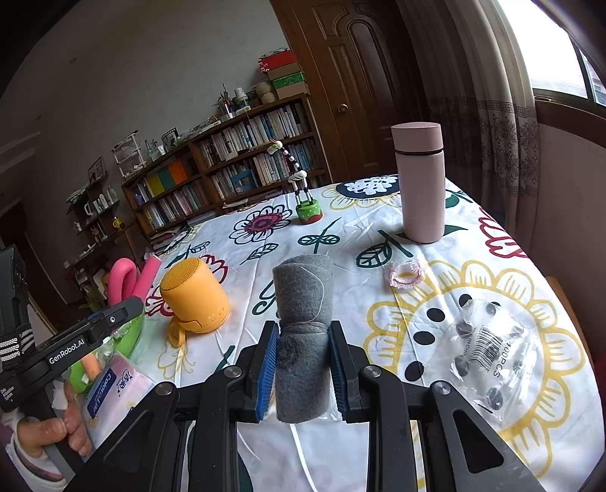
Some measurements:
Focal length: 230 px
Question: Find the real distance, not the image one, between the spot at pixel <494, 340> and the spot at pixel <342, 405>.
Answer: approx. 0.163 meters

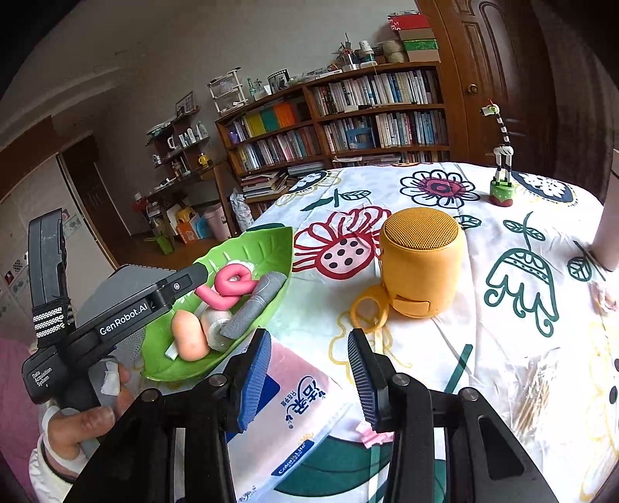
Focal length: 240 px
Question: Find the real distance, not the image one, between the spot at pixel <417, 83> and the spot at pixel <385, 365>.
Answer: approx. 1.480 meters

